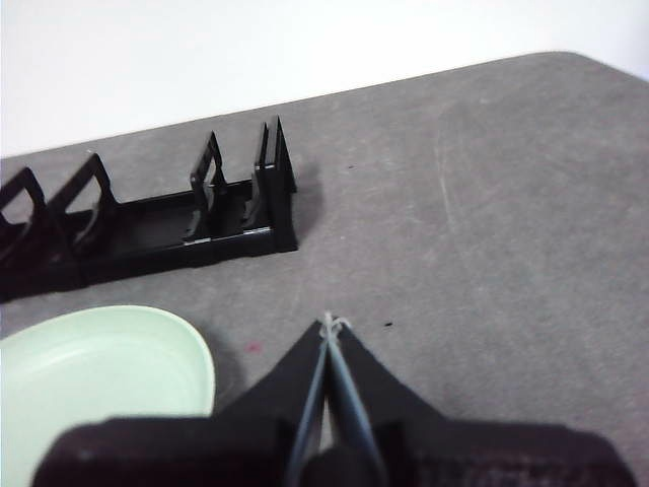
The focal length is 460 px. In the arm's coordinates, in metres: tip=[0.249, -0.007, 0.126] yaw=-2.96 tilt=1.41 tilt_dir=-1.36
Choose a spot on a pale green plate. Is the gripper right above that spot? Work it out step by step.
Pale green plate: pixel (97, 364)
Going straight down, the gripper lands: below the picture
Gap right in the picture ≈ -0.178 m
Gap up in the picture ≈ 0.122 m
Picture right, in the arm's axes = (cos(yaw), sin(yaw)) = (cos(-2.96), sin(-2.96)) = (-0.984, -0.181)
Picture up, in the arm's axes = (-sin(yaw), cos(yaw)) = (0.181, -0.984)
Move = gap right × picture right + gap up × picture up = -0.178 × (-0.984, -0.181) + 0.122 × (0.181, -0.984) = (0.197, -0.088) m
New position = tip + move = (0.249, -0.007) + (0.197, -0.088) = (0.446, -0.095) m
Length of the move = √(0.197² + (-0.088)²) = 0.216 m
Lined up (within 0.02 m)? 0.216 ≥ 0.02, so no
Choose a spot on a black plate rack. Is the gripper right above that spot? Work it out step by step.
Black plate rack: pixel (59, 251)
Going straight down, the gripper lands: below the picture
Gap right in the picture ≈ -0.241 m
Gap up in the picture ≈ 0.222 m
Picture right, in the arm's axes = (cos(yaw), sin(yaw)) = (cos(-2.96), sin(-2.96)) = (-0.984, -0.181)
Picture up, in the arm's axes = (-sin(yaw), cos(yaw)) = (0.181, -0.984)
Move = gap right × picture right + gap up × picture up = -0.241 × (-0.984, -0.181) + 0.222 × (0.181, -0.984) = (0.277, -0.175) m
New position = tip + move = (0.249, -0.007) + (0.277, -0.175) = (0.526, -0.182) m
Length of the move = √(0.277² + (-0.175)²) = 0.328 m
Lined up (within 0.02 m)? 0.328 ≥ 0.02, so no
